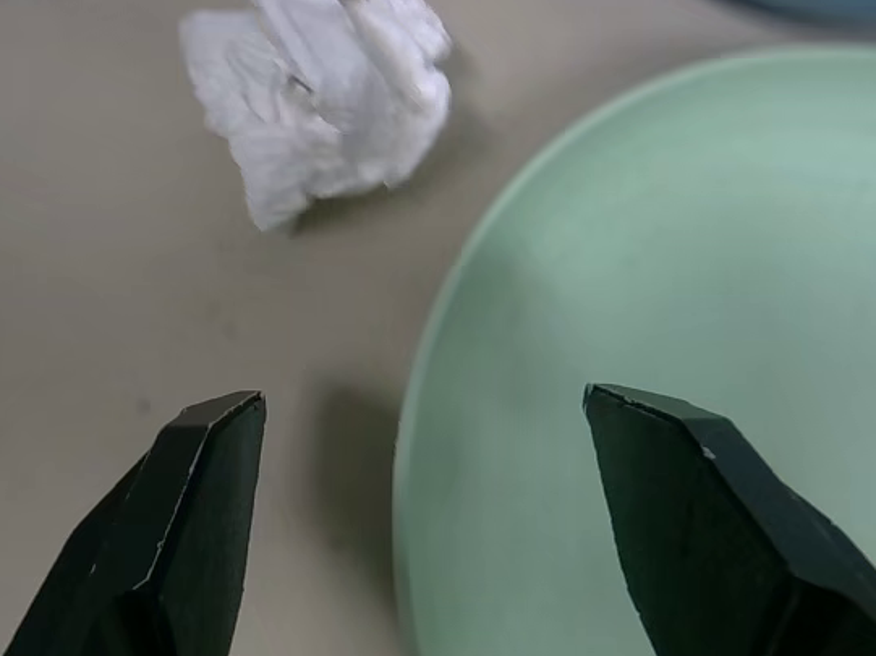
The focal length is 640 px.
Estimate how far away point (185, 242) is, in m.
0.14
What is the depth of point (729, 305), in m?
0.14
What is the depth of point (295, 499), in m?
0.12
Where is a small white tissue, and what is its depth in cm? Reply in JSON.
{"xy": [327, 93], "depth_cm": 11.7}
